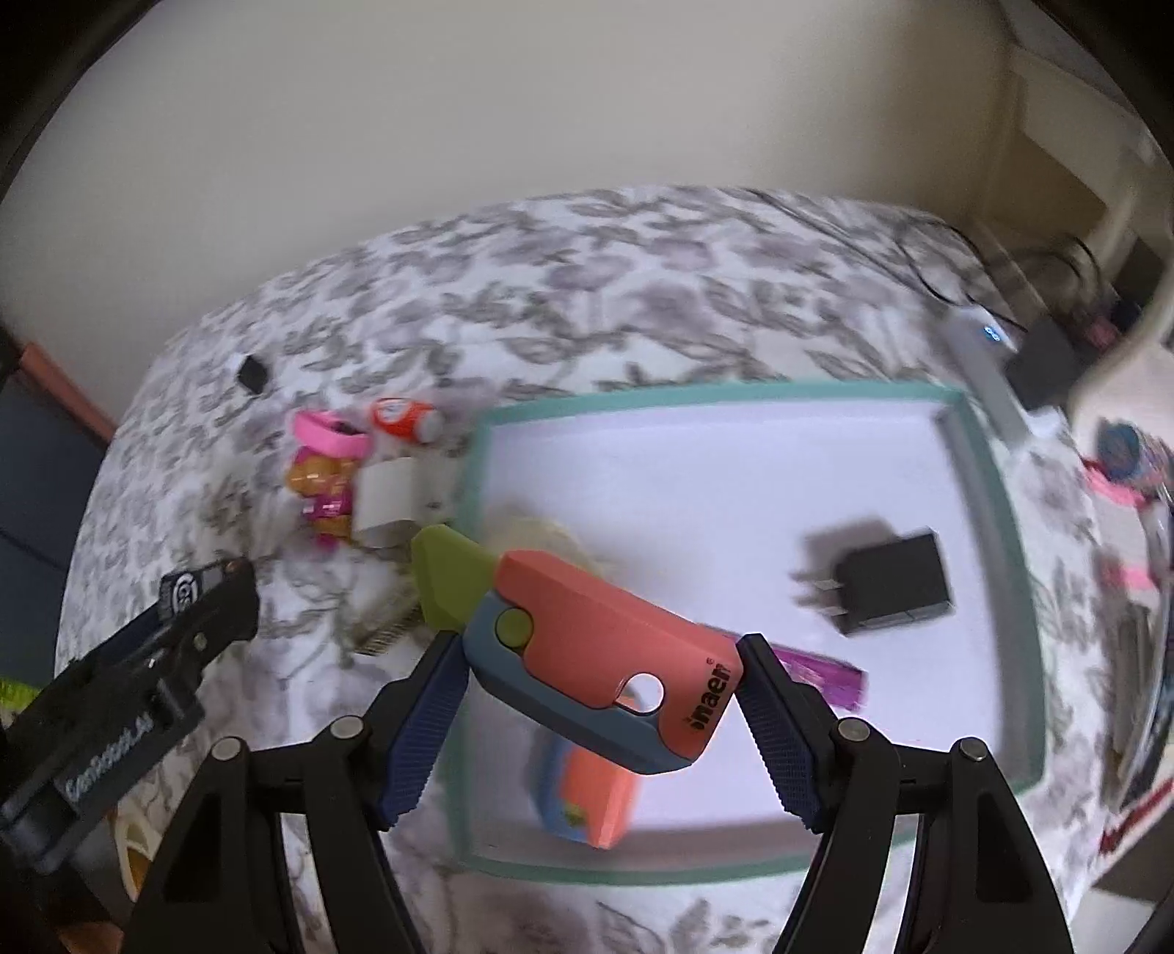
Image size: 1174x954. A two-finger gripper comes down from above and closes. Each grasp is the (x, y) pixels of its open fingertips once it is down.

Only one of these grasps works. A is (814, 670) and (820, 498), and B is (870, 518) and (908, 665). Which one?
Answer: B

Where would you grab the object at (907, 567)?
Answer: [[869, 532], [893, 652]]

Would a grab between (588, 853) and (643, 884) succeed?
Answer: No

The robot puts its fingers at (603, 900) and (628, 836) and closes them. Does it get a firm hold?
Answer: Yes

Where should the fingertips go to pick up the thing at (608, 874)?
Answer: [[608, 895], [621, 842]]

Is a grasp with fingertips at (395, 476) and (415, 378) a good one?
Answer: No

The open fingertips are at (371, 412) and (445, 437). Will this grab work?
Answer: Yes

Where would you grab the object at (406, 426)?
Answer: [[388, 448], [426, 401]]

